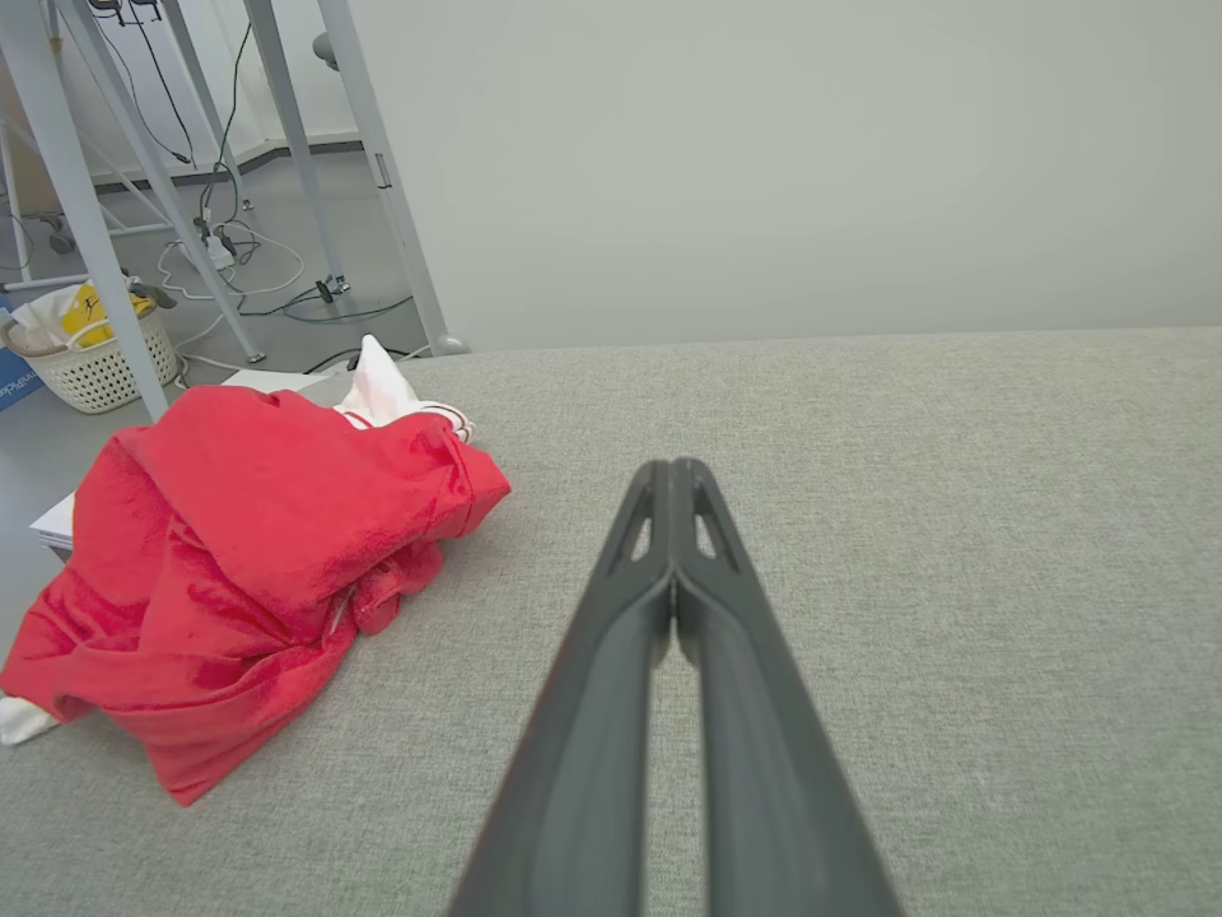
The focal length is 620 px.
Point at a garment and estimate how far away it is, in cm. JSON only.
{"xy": [242, 561], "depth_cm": 23.8}
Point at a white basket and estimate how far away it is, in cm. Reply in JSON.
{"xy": [96, 355], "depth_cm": 113.1}
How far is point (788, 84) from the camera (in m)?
0.547
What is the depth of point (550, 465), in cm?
34.9
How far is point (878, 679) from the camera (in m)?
0.233
